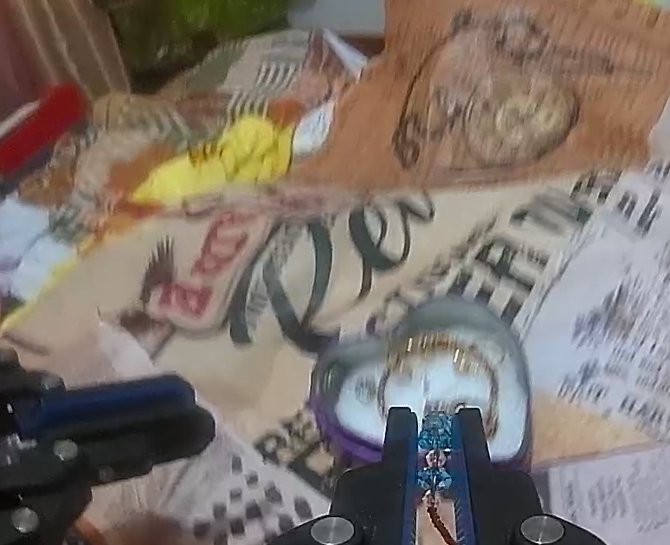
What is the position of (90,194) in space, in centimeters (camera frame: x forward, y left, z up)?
(85.2, 42.3, 13.5)

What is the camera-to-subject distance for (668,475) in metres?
0.196

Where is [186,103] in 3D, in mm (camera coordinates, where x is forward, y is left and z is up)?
(1084, 326, 359)

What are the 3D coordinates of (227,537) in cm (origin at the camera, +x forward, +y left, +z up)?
(21.2, 5.1, -11.4)

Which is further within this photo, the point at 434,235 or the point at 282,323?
the point at 434,235

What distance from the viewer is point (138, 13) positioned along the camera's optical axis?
1.505 m

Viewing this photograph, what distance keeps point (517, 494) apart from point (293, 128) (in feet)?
2.395

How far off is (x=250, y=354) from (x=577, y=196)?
9.89 inches

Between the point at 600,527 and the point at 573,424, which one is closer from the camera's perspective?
the point at 600,527

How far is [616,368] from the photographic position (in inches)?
9.71

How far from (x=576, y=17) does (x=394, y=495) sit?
25.78 inches

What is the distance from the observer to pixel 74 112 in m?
1.167

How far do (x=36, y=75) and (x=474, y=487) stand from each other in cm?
199.0

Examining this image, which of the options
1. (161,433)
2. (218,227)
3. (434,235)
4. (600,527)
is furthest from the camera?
(218,227)

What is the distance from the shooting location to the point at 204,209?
441mm

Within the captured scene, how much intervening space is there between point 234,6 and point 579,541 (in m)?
1.762

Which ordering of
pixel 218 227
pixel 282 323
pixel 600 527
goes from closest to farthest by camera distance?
pixel 600 527 < pixel 282 323 < pixel 218 227

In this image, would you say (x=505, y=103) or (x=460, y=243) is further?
(x=505, y=103)

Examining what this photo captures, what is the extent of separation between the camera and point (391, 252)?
0.370 metres

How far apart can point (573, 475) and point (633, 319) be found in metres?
0.104

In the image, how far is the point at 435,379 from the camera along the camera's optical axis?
0.245m

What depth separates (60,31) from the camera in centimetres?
156.1

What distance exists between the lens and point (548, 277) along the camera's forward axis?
0.296 m
